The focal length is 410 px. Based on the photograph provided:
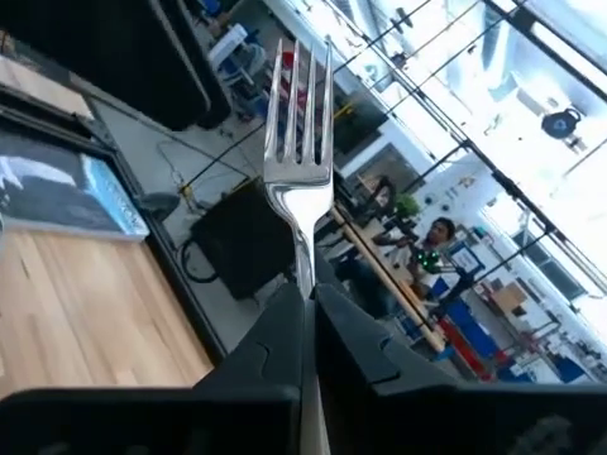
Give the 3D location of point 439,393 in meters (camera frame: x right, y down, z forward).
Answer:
(0.014, 0.018, 0.045)

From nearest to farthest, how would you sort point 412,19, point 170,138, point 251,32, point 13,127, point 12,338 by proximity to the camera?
point 12,338, point 13,127, point 170,138, point 412,19, point 251,32

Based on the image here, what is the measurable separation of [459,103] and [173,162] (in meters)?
2.926

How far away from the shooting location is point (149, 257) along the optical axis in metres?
0.553

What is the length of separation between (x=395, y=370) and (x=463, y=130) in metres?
4.594

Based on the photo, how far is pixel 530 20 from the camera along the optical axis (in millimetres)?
2538

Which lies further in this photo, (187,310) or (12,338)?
(187,310)

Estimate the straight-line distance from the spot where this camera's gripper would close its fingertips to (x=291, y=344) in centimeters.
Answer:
3.8

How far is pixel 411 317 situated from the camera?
2805 mm

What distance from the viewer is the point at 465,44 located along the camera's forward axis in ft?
13.843

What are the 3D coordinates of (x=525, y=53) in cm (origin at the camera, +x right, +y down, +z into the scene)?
(198.1, -156.0, 381.0)

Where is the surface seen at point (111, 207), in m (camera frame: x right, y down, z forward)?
(-0.262, -0.027, 0.537)

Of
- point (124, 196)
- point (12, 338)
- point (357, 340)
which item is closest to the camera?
point (357, 340)

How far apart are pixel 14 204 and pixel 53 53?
1.295ft

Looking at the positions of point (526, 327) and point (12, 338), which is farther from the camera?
point (526, 327)

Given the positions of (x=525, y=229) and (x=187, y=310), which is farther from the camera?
(x=525, y=229)

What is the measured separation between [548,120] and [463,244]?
1357 millimetres

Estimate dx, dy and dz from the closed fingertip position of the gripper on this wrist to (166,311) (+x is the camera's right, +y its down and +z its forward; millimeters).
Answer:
(-177, 88, 397)

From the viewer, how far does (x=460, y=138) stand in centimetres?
424.2

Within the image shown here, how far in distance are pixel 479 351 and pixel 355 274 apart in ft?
4.500

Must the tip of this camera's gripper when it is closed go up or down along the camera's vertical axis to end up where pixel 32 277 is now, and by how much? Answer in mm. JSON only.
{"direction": "down", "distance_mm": 28}

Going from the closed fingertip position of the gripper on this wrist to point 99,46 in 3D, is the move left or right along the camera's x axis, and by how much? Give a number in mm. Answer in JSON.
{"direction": "left", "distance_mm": 46}

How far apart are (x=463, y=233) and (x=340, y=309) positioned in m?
4.326

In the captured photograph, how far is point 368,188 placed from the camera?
3.373 meters

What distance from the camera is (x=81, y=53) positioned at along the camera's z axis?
8.5 cm

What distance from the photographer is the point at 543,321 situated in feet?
12.750

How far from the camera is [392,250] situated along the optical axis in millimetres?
3405
